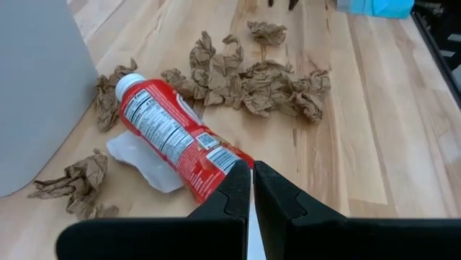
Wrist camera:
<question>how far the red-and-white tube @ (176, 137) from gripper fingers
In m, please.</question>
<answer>0.119 metres</answer>
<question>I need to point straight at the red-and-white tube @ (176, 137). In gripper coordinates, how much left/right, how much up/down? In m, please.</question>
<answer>left: 0.061 metres / down: 0.021 metres</answer>
